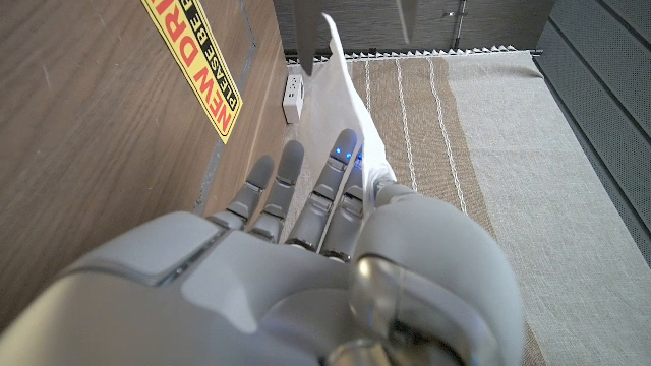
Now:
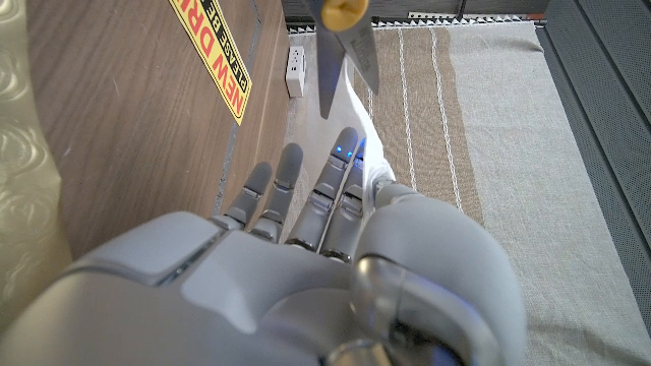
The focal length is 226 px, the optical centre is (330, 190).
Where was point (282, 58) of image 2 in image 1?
[279, 86]
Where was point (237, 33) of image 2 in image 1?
[227, 51]
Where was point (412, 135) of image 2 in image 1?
[414, 159]
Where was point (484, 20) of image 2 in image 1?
[480, 50]
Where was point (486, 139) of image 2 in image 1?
[494, 163]
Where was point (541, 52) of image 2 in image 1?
[541, 78]
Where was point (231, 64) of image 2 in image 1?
[218, 79]
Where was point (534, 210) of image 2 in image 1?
[556, 240]
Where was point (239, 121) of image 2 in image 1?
[225, 140]
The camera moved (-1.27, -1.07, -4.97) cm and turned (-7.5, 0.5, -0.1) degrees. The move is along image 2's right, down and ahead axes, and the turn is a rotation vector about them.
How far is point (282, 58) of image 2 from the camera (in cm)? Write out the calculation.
Same point in image 1: (279, 86)
Lens distortion: small, but non-square pixels can throw off triangulation
Depth by eye ~ 68.3 cm
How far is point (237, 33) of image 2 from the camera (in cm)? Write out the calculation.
Same point in image 1: (227, 51)
Lens distortion: small, but non-square pixels can throw off triangulation
Depth by eye ~ 40.0 cm
